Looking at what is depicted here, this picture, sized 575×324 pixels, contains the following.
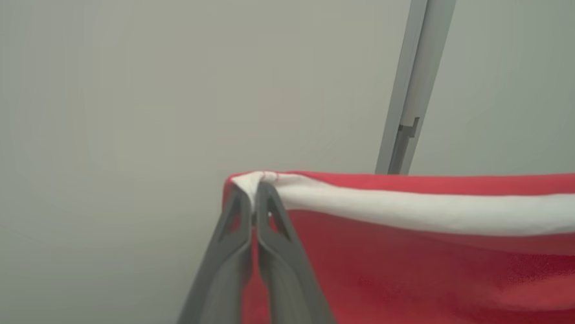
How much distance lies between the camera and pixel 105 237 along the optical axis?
37.7cm

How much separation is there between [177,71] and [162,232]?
0.688 ft

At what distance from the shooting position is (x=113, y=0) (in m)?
0.28

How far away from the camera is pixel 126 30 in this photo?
29.2 cm

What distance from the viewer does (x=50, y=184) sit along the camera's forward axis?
12.89 inches

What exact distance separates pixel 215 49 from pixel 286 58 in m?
0.08

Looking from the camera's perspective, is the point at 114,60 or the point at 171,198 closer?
the point at 114,60

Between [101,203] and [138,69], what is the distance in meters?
0.17

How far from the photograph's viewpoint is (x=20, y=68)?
27.2cm

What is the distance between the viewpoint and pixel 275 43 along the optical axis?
34.7 cm

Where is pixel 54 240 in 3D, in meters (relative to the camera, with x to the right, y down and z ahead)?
(-0.283, 0.095, 0.356)

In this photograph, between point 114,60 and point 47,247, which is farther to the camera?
point 47,247

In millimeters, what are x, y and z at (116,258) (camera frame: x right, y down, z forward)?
(-226, 128, 398)

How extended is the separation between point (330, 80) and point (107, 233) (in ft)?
1.10

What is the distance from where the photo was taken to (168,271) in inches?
17.36

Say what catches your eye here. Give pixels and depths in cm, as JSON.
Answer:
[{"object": "pale partition wall", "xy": [102, 117], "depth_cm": 31.7}]

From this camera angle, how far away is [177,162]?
36.5cm

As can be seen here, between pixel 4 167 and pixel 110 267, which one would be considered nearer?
pixel 4 167
